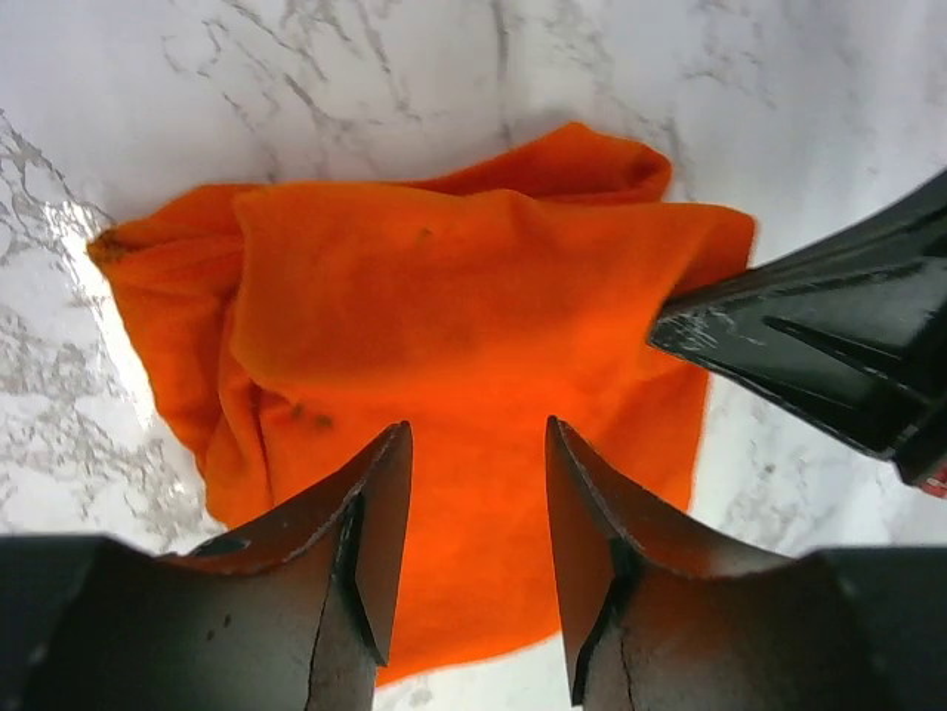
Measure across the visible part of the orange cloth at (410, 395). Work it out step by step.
Physical span ≈ 19.7 cm
Opposite edges: (207, 485), (749, 246)
Apparent span = √((749 - 207)² + (485 - 246)²) = 592 px
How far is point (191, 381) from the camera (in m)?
0.185
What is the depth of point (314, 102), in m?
0.181
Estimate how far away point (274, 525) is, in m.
0.081
